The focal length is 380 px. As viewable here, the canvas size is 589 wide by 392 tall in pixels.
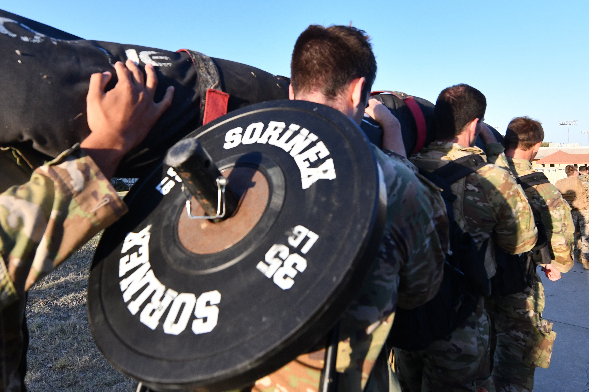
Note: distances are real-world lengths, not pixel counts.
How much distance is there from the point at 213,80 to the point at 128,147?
0.44 meters

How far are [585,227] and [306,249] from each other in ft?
31.7

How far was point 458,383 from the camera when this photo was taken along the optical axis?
7.90ft

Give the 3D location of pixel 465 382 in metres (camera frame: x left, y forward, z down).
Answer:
(-1.07, 2.40, 1.17)

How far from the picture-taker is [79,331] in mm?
4074

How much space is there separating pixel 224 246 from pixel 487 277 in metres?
2.17

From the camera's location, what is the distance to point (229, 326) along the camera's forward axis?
86 centimetres

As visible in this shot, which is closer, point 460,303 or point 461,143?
point 460,303

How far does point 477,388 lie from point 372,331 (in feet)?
5.72

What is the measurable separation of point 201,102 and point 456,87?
224 centimetres

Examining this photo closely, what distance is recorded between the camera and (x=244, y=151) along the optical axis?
3.91 feet

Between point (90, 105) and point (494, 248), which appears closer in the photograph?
point (90, 105)

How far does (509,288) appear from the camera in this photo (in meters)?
3.33

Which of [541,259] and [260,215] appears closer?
[260,215]

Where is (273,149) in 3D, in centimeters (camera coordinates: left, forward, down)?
(6, 113, -14)

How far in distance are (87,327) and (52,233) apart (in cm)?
375

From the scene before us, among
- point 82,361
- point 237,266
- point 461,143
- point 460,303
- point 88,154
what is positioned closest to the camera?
point 237,266

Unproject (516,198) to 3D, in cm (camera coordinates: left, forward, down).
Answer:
(-156, 269, 2)

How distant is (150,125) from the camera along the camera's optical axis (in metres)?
1.33

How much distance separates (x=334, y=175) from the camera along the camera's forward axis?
1.00m

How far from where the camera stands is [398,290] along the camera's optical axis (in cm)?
142

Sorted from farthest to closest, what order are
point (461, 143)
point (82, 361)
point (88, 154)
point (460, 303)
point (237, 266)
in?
point (82, 361), point (461, 143), point (460, 303), point (88, 154), point (237, 266)

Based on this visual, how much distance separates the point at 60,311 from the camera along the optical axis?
4.51 meters
